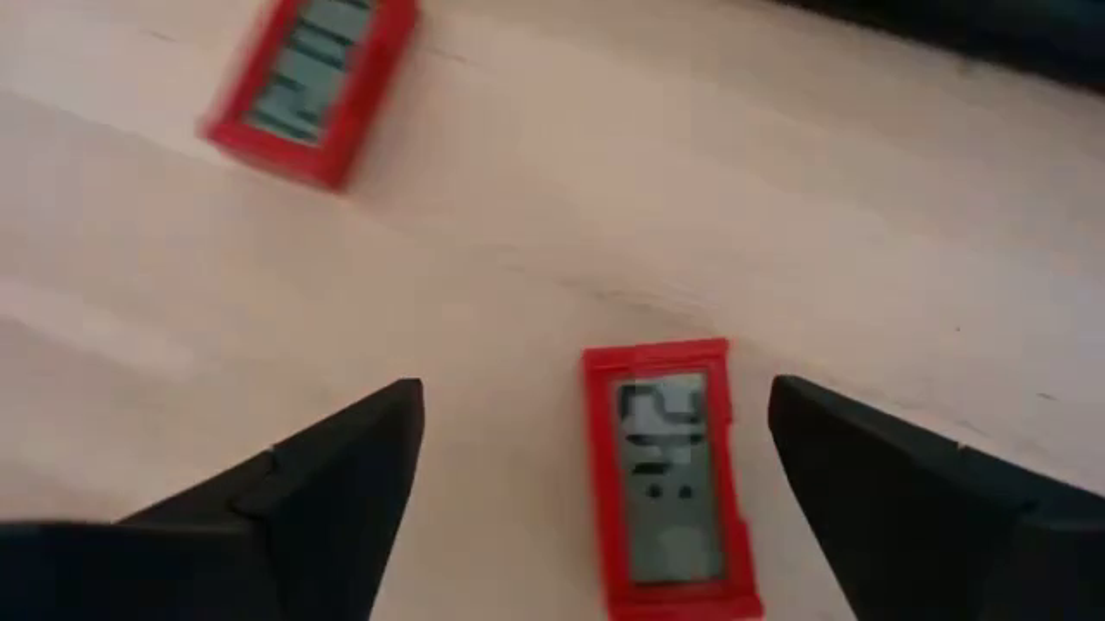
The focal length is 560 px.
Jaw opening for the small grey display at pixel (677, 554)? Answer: 20 mm
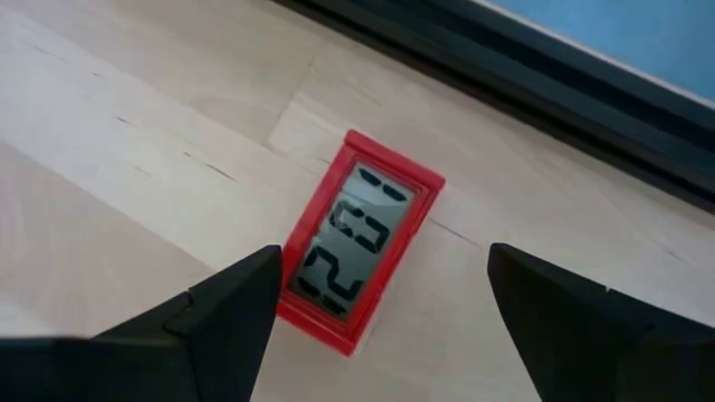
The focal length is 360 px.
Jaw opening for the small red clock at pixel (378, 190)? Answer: 34 mm
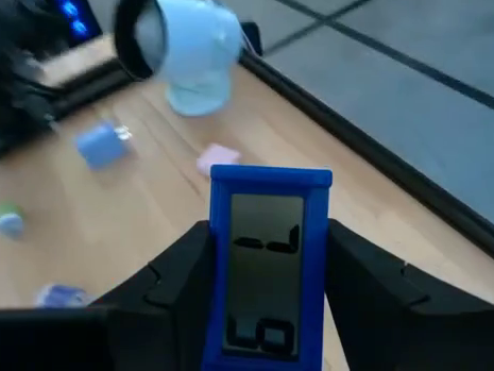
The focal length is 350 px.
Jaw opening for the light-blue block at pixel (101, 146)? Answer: 55 mm
